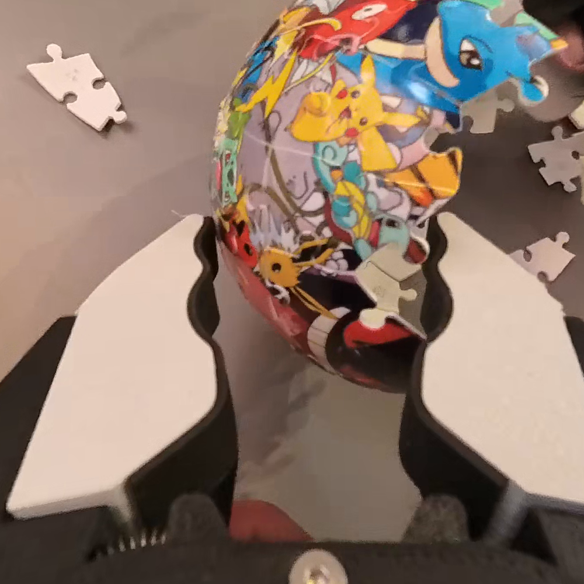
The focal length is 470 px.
Compared to the spot at column 440, row 459, how much farther from the lens is the spot at column 510, row 93? Give it in mm. Just the number.
168

Tell me the distance from the viewpoint to the spot at column 278, row 276. Give it in mm. Just the number.
110

What margin of depth does the spot at column 152, row 132 have over the spot at column 448, row 369? Give it in mm. Just the number.
129

How far apart, point to point, are the spot at column 448, row 369 and the spot at column 278, row 276? Give it in mm. Just the number.
46

